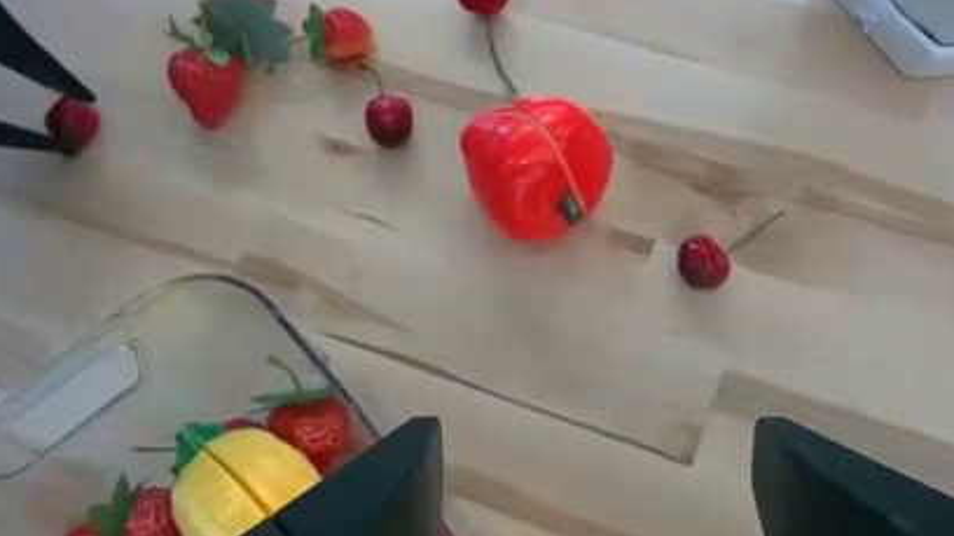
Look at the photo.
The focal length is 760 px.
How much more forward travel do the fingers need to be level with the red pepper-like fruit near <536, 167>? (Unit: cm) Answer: The red pepper-like fruit near <536, 167>: 20.2 centimetres.
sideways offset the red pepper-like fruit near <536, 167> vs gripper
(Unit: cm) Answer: For the red pepper-like fruit near <536, 167>: 1.5 centimetres to the left.
